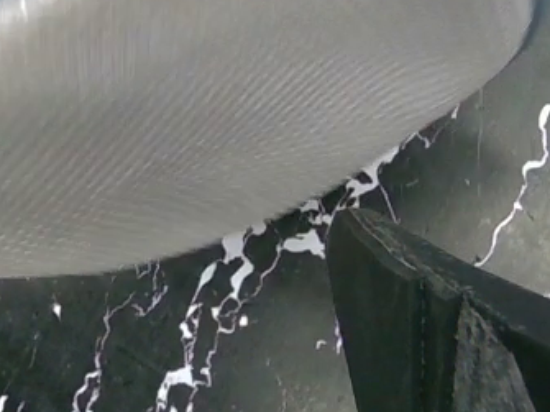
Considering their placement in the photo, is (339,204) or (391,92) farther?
(339,204)

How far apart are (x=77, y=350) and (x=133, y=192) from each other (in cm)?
19.5

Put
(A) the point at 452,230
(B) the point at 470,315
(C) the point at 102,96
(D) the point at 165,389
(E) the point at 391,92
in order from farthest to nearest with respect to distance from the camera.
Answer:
(D) the point at 165,389, (A) the point at 452,230, (E) the point at 391,92, (C) the point at 102,96, (B) the point at 470,315

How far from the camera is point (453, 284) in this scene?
4.14 inches

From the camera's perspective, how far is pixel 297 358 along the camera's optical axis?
318 millimetres

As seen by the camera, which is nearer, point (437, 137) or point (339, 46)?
point (339, 46)

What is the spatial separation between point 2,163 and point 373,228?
76 mm

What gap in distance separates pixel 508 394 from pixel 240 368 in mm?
247

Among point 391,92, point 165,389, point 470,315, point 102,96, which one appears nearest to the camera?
point 470,315

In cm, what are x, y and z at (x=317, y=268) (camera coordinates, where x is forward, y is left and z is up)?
(32.1, -1.7, -2.7)

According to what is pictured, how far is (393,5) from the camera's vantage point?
5.64 inches

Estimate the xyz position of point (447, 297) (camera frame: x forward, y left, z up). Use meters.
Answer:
(0.101, -0.022, -0.012)

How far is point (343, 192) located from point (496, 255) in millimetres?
65

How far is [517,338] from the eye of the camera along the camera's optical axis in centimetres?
8.6

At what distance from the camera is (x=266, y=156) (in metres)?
0.188

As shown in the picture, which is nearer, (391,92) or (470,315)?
(470,315)

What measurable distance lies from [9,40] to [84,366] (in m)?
0.257

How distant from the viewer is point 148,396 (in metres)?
0.334

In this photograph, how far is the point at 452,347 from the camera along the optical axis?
9.9cm

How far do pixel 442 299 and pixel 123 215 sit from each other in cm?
10.7

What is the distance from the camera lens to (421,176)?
0.314 m

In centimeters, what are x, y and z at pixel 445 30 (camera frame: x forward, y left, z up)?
(16.0, -3.6, 3.9)

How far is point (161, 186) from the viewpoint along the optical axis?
18.1 cm
